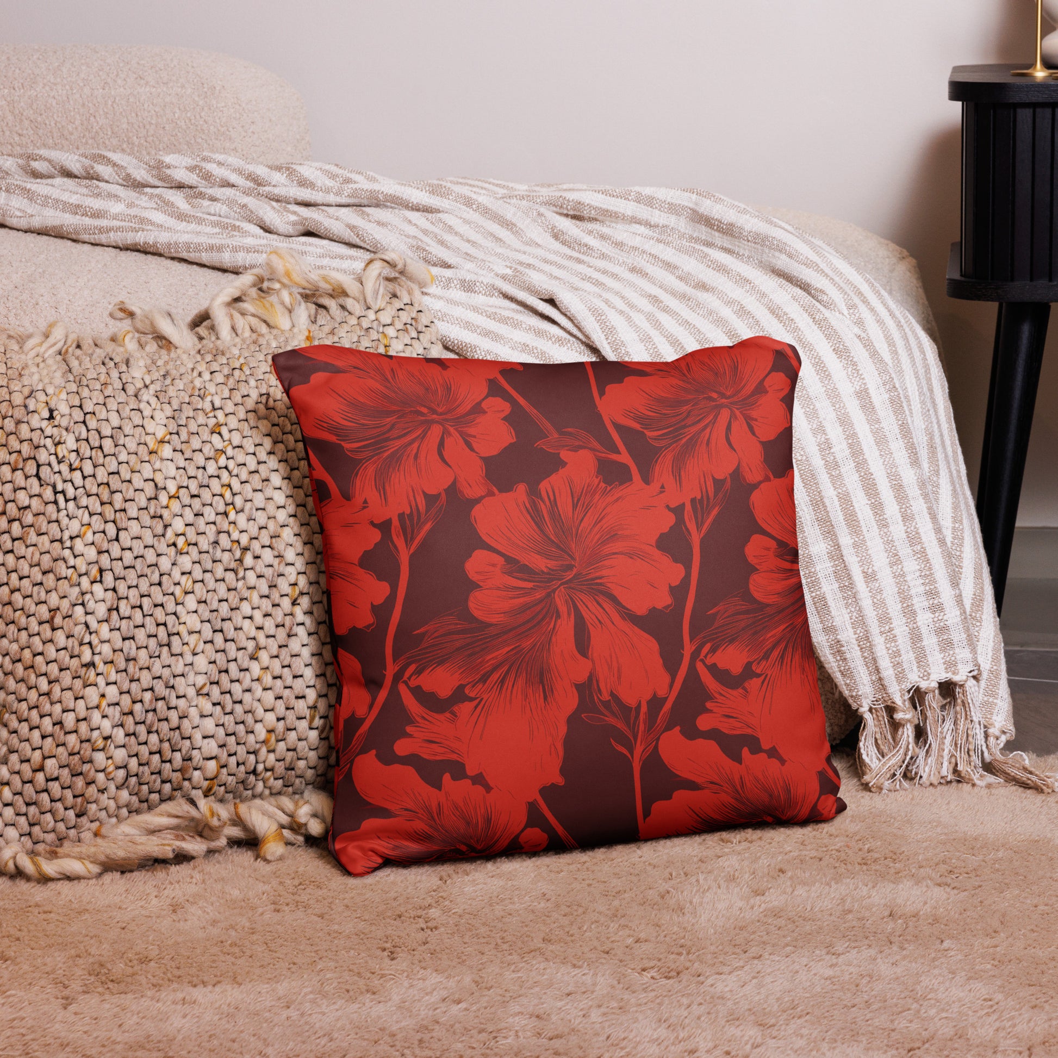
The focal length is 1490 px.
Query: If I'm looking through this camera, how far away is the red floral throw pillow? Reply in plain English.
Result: I'd say 117 cm.
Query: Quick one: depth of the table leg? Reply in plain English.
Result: The camera is 167 cm from the table leg.
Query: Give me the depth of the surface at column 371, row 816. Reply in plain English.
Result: Somewhere near 118 cm.
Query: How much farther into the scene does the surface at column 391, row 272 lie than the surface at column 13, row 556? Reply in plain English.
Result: Close to 20 cm.
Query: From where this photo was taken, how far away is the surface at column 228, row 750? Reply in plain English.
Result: Roughly 122 cm.
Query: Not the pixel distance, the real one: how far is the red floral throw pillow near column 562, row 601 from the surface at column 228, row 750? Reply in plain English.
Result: Approximately 30 cm.
